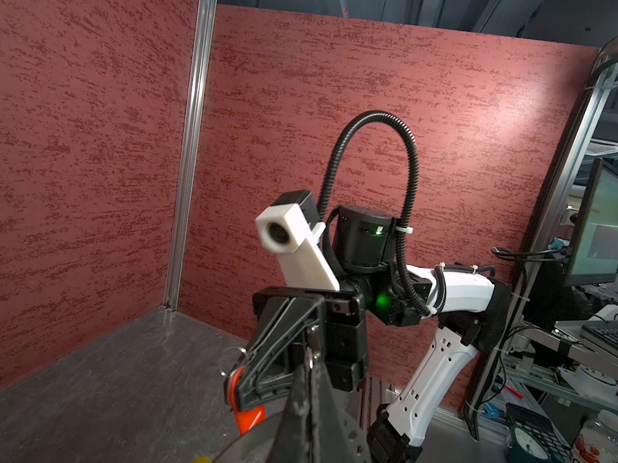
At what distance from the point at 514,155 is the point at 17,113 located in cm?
104.0

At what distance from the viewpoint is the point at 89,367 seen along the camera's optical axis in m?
0.620

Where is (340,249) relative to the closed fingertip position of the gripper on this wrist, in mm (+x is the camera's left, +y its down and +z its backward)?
(-34, -32, -186)

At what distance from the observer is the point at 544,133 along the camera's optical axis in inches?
24.66

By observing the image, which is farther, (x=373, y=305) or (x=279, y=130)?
(x=279, y=130)

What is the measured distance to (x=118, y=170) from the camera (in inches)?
25.87

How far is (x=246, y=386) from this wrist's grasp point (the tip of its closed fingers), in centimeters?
8.0

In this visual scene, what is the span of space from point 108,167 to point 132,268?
0.291 meters

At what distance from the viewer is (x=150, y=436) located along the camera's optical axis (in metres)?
0.512

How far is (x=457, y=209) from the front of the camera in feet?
2.283

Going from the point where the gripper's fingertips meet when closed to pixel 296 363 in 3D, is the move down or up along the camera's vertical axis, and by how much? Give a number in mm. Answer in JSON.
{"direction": "down", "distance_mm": 43}

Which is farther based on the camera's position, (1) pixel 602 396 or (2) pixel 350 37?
(1) pixel 602 396

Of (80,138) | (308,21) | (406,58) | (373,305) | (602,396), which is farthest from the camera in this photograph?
(602,396)

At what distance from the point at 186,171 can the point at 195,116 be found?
0.166 metres

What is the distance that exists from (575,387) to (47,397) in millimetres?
1626

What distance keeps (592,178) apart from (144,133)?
99.8cm

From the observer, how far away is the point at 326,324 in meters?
0.214

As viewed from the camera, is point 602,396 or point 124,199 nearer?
point 124,199

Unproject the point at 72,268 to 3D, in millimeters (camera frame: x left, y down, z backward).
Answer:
(555, 81, -614)

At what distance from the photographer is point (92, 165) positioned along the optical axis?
595mm

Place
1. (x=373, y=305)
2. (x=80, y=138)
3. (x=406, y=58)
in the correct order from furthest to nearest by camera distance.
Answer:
(x=406, y=58) → (x=80, y=138) → (x=373, y=305)

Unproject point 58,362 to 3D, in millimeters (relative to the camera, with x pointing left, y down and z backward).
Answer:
(585, 286, -612)

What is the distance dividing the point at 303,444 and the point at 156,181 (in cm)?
87.3

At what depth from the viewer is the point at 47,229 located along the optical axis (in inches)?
21.41

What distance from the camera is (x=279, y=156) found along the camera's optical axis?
0.800 meters

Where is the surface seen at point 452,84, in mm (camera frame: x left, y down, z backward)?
(-366, -352, -660)

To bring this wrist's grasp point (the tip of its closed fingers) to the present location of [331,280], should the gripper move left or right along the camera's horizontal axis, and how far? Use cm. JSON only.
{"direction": "right", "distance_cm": 2.0}
